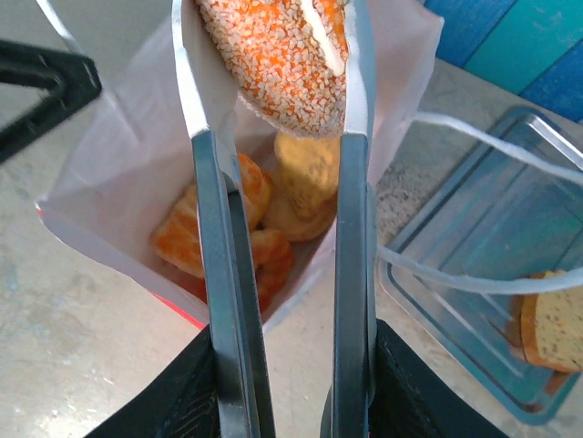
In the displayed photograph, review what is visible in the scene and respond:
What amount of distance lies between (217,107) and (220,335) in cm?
6.7

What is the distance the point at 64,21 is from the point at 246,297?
561mm

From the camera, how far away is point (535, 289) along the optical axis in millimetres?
408

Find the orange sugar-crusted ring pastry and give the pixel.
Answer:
[278,51]

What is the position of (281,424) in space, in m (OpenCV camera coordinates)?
(-0.011, 0.219, 0.374)

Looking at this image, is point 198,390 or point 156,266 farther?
point 156,266

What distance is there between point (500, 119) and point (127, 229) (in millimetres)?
507

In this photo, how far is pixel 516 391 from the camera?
1.330 feet

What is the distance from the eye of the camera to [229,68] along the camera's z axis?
12.4cm

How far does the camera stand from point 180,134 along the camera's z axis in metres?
0.255

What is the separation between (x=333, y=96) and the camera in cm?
12.1

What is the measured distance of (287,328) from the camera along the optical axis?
0.401m

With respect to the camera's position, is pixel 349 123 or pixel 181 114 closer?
pixel 349 123

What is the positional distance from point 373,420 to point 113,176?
18.3 cm

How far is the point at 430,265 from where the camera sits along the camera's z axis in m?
0.435

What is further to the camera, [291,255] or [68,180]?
[291,255]

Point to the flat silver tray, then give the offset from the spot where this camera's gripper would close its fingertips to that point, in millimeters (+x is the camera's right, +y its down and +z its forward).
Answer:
(474,274), offset (224, 38, 343)

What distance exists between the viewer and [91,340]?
0.377 metres

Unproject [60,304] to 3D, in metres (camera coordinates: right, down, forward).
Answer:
(-0.251, 0.095, 0.384)
